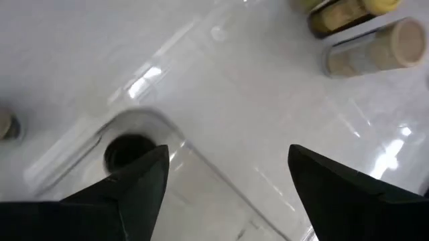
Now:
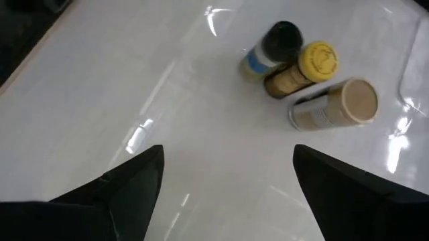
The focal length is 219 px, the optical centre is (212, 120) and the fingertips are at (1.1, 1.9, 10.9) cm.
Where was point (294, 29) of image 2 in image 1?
out of view
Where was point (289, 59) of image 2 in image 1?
out of view
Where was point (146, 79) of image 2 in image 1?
out of view
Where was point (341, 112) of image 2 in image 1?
[388, 54]
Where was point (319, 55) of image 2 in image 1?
out of view
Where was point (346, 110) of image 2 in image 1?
[394, 51]
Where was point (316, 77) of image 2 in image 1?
[375, 8]
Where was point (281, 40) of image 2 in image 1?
out of view
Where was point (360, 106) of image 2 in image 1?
[411, 49]
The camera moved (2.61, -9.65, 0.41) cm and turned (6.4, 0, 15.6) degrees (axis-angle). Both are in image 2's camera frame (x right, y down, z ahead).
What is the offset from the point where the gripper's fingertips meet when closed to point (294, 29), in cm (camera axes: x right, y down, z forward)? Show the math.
Match in image 1: out of view, so can't triangulate
Depth ≈ 25.7 cm
Right of the camera = (x − centre x) × depth / focal length = (294 − 212) × 25.7 / 219 = 9.6 cm
Down from the camera = (y − centre y) × depth / focal length = (29 − 120) × 25.7 / 219 = -10.7 cm
Offset = (right, down, depth) − fingertips = (9.6, -10.7, 25.7) − (1.1, 1.9, 10.9) = (8.5, -12.6, 14.8) cm
Would closing now pinch that exact spot? no
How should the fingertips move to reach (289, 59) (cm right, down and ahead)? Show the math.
Match in image 1: out of view, so can't triangulate
Depth ≈ 26.3 cm
Right of the camera = (x − centre x) × depth / focal length = (289 − 212) × 26.3 / 219 = 9.2 cm
Down from the camera = (y − centre y) × depth / focal length = (59 − 120) × 26.3 / 219 = -7.3 cm
Offset = (right, down, depth) − fingertips = (9.2, -7.3, 26.3) − (1.1, 1.9, 10.9) = (8.1, -9.2, 15.4) cm
Would closing now pinch that exact spot? no
